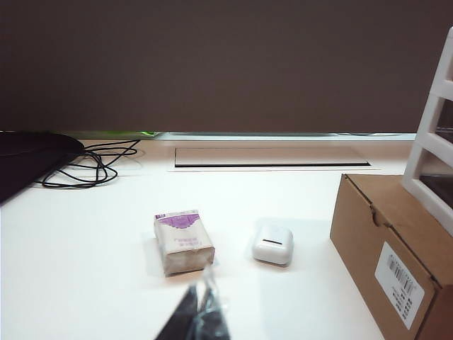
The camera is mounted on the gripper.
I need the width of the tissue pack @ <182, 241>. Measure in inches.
2.1

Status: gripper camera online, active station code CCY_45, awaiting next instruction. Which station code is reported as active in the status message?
CCY_45

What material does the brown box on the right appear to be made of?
Cardboard

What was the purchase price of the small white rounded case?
The photo cannot show this.

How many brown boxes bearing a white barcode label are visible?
One

